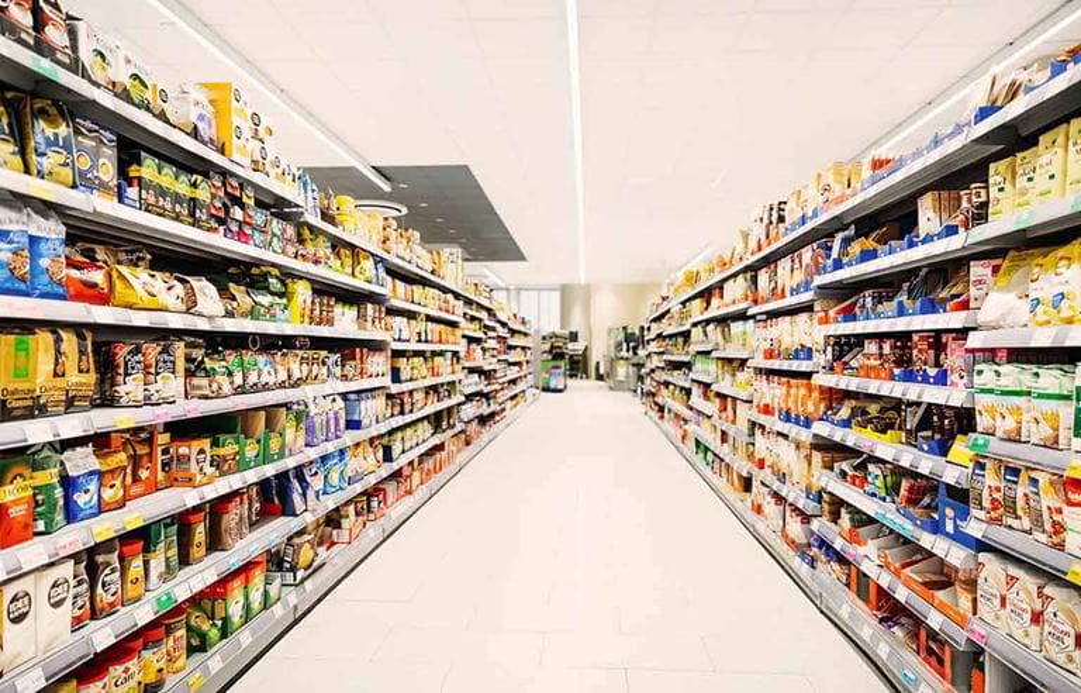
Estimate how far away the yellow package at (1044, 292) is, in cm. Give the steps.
Endpoints: (1046, 251), (1041, 326)
Physical span ≈ 21.0 cm
Apparent span = √((1046 - 1041)² + (326 - 251)²) = 75 px
Focal length ≈ 600 px
Distance = focal length × physical span / apparent span = 600 × 21.0 / 75 = 168.0 cm
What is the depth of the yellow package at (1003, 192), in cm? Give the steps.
Endpoints: (1001, 159), (1001, 216)
Physical span ≈ 18.2 cm
Apparent span = 216 - 159 = 57 px
Distance = focal length × physical span / apparent span = 600 × 18.2 / 57 = 191.6 cm
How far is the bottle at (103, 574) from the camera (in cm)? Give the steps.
Endpoints: (103, 542), (108, 615)
Physical span ≈ 22.9 cm
Apparent span = √((108 - 103)² + (615 - 542)²) = 73 px
Distance = focal length × physical span / apparent span = 600 × 22.9 / 73 = 188.2 cm
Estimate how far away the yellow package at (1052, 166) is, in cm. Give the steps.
Endpoints: (1052, 129), (1048, 199)
Physical span ≈ 19.6 cm
Apparent span = √((1052 - 1048)² + (199 - 129)²) = 70 px
Distance = focal length × physical span / apparent span = 600 × 19.6 / 70 = 168.0 cm
